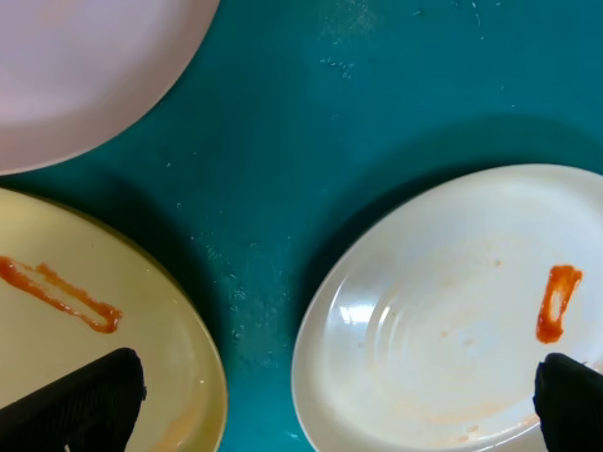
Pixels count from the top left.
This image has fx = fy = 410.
How far must the arm move sideways so the gripper is aligned with the white plate near (420,353)? No need to be exact.
Answer:
right by 4 cm
I want to know the distance between the gripper fingertips and the yellow plate near (13,344). No need to be exact.
Answer:
16 cm
How far into the scene is the white plate near (420,353), counting from the camera? No need to be exact.
Answer:
20 cm
